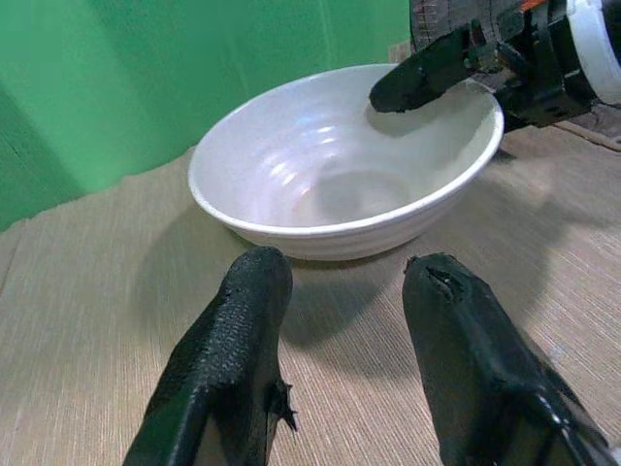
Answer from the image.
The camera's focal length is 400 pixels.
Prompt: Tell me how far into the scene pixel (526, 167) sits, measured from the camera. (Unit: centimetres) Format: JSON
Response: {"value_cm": 25.3}

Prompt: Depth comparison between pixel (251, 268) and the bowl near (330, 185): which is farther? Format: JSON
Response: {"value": "bowl near (330, 185)"}

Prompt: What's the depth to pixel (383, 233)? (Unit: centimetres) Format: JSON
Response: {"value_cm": 16.9}

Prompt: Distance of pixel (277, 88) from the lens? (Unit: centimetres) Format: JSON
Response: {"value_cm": 27.0}

